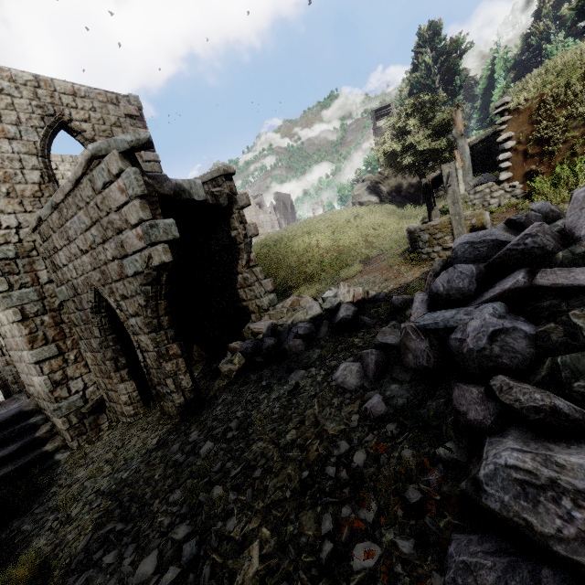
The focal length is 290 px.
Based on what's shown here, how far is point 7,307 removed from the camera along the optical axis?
307 inches

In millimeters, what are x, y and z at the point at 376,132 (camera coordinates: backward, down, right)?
(-38812, -21286, 11098)

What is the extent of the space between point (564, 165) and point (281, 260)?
37.8ft

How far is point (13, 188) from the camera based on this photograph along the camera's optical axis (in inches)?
322

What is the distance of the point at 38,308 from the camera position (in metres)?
8.29

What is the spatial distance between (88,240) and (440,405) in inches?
291

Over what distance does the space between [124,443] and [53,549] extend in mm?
2564

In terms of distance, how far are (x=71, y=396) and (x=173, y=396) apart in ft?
15.5

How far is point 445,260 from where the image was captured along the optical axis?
4926mm

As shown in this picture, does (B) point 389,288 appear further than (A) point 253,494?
Yes

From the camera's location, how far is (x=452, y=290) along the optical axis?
3.94 m

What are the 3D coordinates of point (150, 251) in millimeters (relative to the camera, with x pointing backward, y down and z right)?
(-5164, -718, -2509)

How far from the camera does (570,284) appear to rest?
284 centimetres

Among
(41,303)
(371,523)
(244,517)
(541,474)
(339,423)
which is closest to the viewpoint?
(541,474)

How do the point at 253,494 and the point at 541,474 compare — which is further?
the point at 253,494

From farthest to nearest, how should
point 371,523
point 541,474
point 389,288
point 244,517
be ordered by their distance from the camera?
point 389,288, point 244,517, point 371,523, point 541,474

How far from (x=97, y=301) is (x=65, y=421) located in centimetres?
403

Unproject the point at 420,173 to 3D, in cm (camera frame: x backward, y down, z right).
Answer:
(-2078, -847, 906)

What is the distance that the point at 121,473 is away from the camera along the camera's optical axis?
534 centimetres

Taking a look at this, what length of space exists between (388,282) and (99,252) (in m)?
6.91

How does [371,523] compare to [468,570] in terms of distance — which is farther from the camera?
[371,523]

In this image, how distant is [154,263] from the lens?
5191 millimetres

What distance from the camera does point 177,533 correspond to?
332cm
